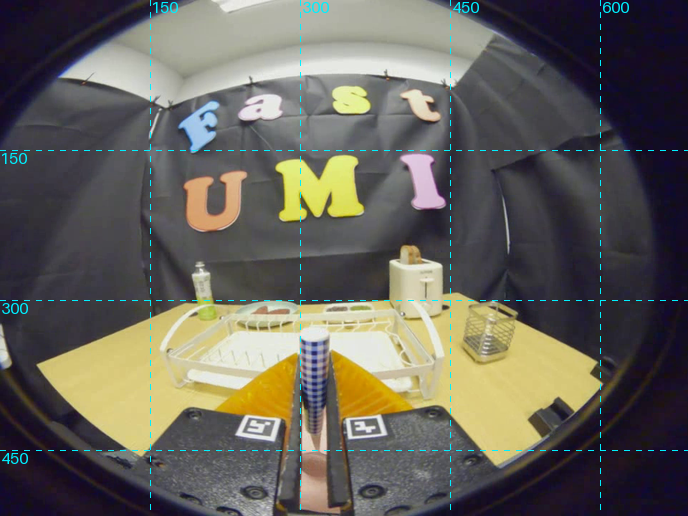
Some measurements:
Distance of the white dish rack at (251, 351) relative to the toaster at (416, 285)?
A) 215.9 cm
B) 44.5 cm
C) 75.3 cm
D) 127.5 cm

B)

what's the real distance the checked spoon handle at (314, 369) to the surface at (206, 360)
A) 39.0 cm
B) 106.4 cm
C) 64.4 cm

A)

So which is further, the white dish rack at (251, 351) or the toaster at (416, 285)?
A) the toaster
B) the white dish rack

A)

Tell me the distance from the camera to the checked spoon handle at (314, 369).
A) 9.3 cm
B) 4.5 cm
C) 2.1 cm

A)

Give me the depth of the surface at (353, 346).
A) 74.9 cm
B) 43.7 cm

B)

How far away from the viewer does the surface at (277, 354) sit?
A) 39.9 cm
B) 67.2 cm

A)

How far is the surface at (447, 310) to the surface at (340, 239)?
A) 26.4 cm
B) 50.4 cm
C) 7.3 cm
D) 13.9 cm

B)

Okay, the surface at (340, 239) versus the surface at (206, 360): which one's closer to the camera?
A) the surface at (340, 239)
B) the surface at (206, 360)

B)

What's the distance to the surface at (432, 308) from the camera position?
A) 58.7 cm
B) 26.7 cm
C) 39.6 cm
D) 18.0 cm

A)

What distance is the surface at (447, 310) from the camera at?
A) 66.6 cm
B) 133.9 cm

A)

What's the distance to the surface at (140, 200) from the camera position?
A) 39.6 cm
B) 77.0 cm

B)

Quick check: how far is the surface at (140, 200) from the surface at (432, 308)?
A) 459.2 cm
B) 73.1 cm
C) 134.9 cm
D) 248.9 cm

C)

